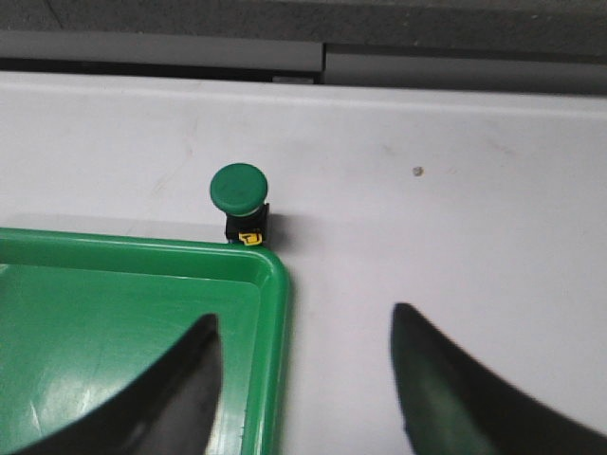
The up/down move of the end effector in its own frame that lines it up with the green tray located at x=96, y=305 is 0.11 m down.
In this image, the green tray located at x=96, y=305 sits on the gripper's left.
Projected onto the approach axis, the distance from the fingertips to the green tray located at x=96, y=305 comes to 0.20 m.
